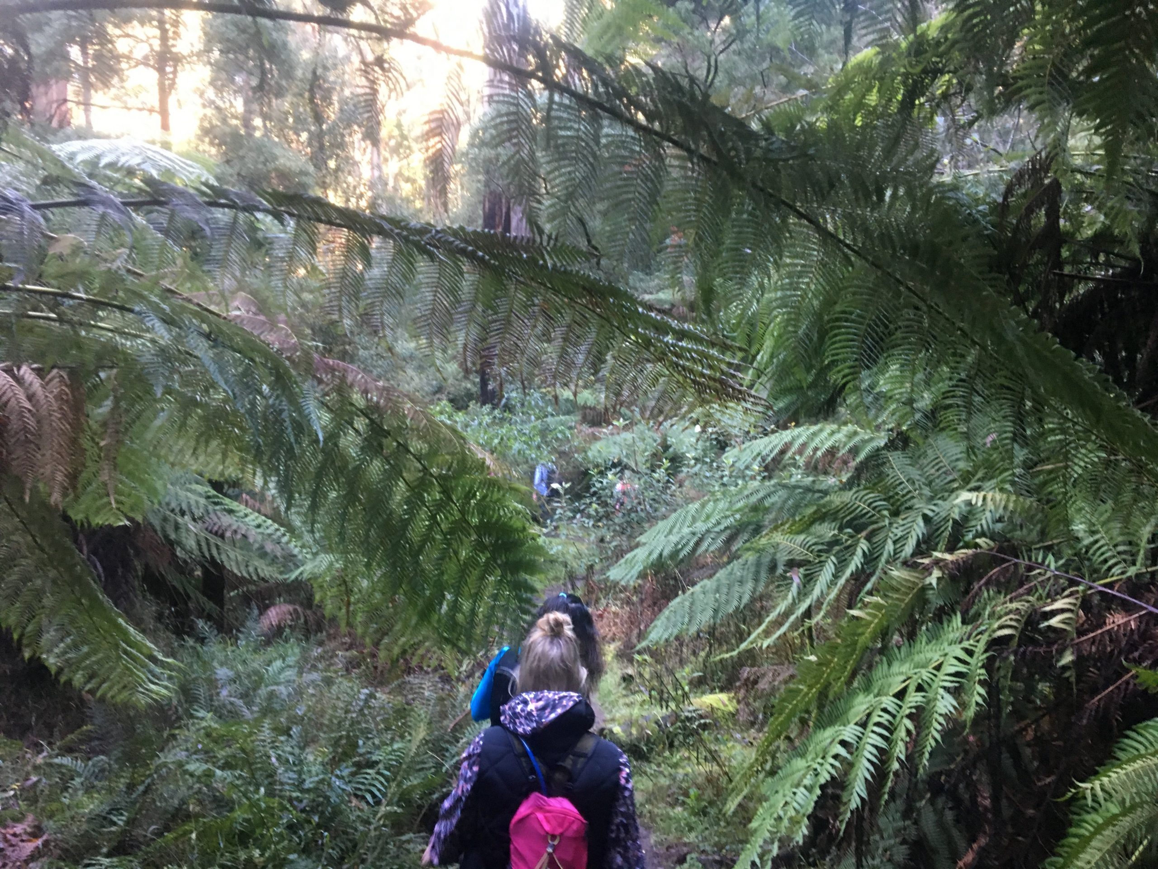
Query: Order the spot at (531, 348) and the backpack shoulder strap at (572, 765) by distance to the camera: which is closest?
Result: It looks like the spot at (531, 348) is nearer.
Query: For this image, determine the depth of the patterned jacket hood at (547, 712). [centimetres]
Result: The patterned jacket hood at (547, 712) sits about 238 centimetres away.
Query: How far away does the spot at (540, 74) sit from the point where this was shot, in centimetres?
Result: I'd estimate 111 centimetres.
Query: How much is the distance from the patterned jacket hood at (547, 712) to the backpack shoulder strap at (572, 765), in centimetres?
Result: About 17 centimetres.
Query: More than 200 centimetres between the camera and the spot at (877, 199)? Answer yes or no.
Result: no
